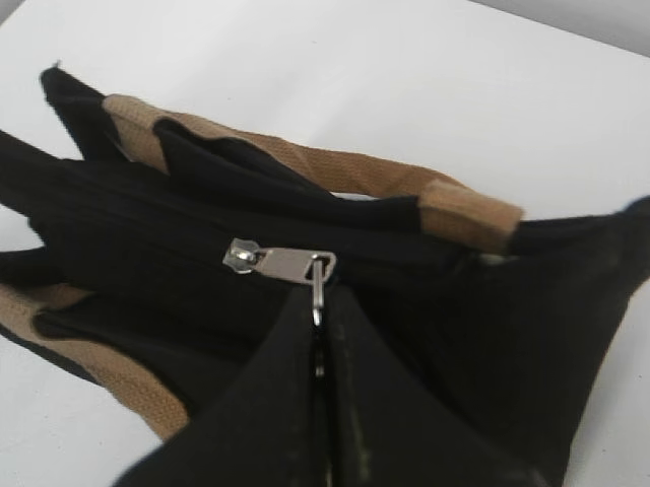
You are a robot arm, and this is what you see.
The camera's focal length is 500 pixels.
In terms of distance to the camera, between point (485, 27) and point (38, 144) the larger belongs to point (38, 144).
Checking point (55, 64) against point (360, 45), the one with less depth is point (360, 45).
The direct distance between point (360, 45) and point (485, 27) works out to 9 centimetres.
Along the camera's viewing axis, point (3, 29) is 53 centimetres out.
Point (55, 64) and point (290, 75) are 26 centimetres apart.
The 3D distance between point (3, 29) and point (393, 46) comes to 44 centimetres.
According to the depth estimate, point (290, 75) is 39 centimetres from the camera.
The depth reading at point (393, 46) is 37 centimetres.
